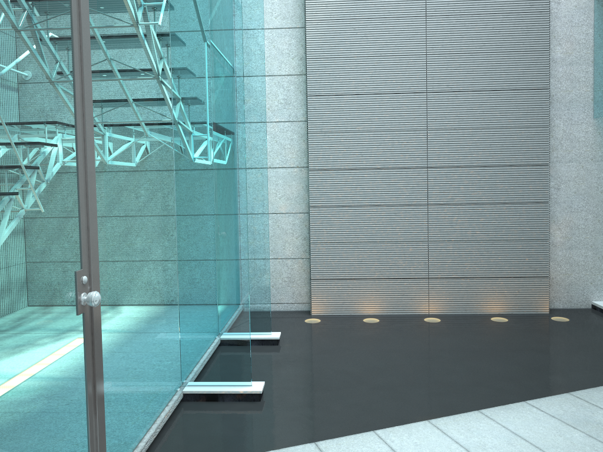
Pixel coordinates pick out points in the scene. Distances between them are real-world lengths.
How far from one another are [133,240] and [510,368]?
232cm

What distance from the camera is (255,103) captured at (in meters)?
3.64

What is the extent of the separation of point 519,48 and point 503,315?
2.20 metres

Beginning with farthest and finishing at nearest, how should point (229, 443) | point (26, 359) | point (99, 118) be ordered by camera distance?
1. point (229, 443)
2. point (99, 118)
3. point (26, 359)

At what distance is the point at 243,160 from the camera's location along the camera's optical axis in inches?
107

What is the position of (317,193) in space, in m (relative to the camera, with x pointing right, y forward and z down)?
(0.14, 4.41, -0.12)

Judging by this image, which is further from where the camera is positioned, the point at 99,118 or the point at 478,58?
the point at 478,58

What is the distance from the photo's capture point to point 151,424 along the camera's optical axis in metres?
2.32

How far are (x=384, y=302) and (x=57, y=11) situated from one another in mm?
3486

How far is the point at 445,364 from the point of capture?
322 centimetres

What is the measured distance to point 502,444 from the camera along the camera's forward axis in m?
2.11

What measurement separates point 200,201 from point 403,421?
4.84 ft

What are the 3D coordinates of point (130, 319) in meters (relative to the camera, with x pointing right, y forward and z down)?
(-0.69, 2.10, 0.45)

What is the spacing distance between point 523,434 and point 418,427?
43 centimetres

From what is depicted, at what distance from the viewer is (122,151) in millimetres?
2057

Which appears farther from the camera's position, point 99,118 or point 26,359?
point 99,118

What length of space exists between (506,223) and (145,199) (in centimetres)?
315

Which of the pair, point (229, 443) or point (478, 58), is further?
point (478, 58)

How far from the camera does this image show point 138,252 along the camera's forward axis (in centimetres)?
220

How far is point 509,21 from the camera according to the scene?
4256mm

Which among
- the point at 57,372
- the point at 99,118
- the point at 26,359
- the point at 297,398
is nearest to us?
the point at 26,359

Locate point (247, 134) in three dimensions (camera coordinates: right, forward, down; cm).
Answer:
(-38, 365, -51)

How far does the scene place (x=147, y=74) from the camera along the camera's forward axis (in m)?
2.36
